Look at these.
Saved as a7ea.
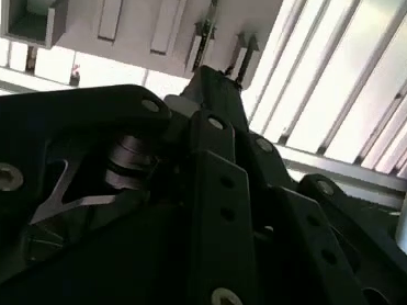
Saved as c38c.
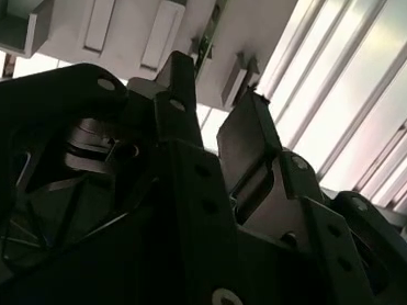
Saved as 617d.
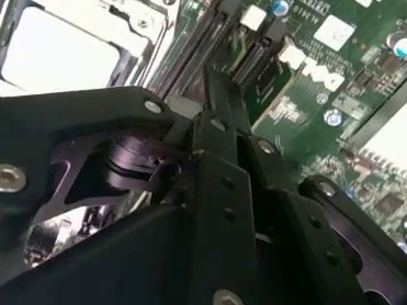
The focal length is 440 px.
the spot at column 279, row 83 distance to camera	0.16 metres
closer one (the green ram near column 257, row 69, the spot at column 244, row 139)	the spot at column 244, row 139
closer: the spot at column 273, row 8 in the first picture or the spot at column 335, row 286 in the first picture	the spot at column 335, row 286 in the first picture
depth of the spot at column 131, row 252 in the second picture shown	0.08 metres
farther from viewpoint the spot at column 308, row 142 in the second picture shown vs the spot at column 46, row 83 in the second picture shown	the spot at column 308, row 142 in the second picture shown
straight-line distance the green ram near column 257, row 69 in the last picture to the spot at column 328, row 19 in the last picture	0.04 metres
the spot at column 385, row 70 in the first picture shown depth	0.37 metres
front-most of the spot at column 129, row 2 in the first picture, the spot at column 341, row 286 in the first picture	the spot at column 341, row 286 in the first picture
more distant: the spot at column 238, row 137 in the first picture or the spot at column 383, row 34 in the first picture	the spot at column 383, row 34 in the first picture
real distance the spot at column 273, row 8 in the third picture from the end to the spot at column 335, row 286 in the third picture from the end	0.29 metres
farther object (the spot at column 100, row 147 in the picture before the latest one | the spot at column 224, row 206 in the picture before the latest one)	the spot at column 100, row 147 in the picture before the latest one
